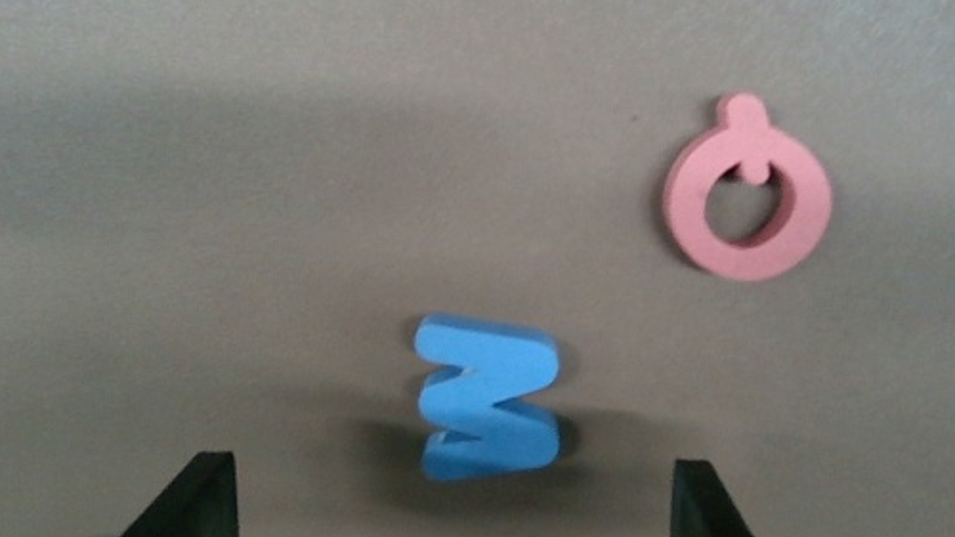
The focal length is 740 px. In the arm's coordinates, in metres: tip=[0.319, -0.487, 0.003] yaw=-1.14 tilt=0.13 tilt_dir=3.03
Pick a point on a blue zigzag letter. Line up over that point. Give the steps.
Blue zigzag letter: pixel (488, 398)
Going straight down, the gripper lands at: (458, 483)
Error right in the picture ≈ 0.007 m
Error up in the picture ≈ 0.020 m
Picture right, in the arm's axes = (cos(yaw), sin(yaw)) = (cos(-1.14), sin(-1.14)) = (0.418, -0.909)
Picture up, in the arm's axes = (-sin(yaw), cos(yaw)) = (0.909, 0.418)
Move = error right * picture right + error up * picture up = 0.007 * (0.418, -0.909) + 0.020 * (0.909, 0.418) = (0.021, 0.002) m
New position = tip + move = (0.319, -0.487) + (0.021, 0.002) = (0.340, -0.485) m
Length of the move = sqrt(0.021^2 + 0.002^2) = 0.021 m
Lined up to begin with (within 0.02 m)? 0.021 >= 0.02, so no
